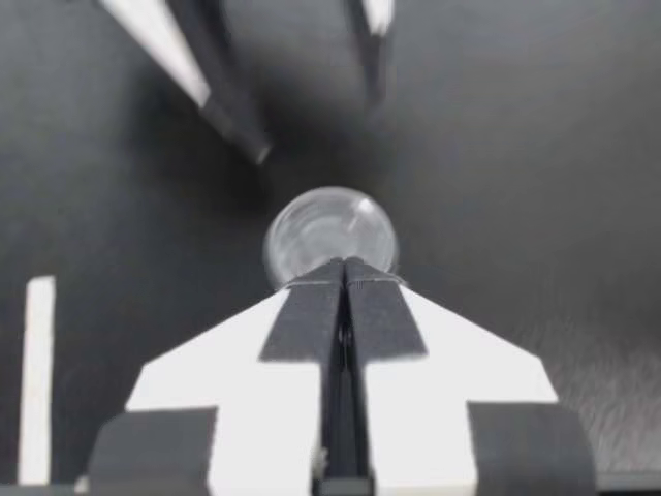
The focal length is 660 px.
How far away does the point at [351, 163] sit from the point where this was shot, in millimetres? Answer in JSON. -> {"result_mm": 272}
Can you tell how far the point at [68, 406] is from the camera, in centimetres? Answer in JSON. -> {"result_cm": 22.6}
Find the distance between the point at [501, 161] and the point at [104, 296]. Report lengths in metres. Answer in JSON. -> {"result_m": 0.167}
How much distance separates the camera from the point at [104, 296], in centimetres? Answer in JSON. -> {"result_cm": 24.3}
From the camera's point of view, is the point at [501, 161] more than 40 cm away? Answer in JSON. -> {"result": false}
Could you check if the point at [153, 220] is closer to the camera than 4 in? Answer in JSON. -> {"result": false}
